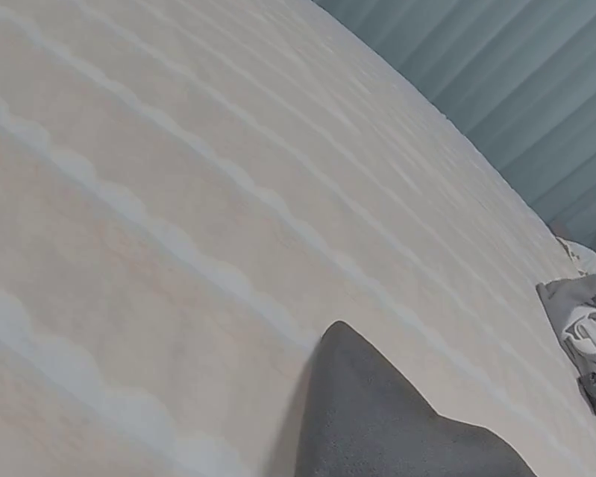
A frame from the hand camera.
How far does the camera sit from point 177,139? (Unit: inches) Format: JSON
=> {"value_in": 8.8}
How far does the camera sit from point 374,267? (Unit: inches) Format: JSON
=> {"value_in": 10.2}
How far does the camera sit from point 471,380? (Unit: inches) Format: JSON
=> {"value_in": 9.7}
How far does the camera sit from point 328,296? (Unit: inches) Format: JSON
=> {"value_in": 8.2}
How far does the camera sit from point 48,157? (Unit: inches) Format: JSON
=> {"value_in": 6.3}
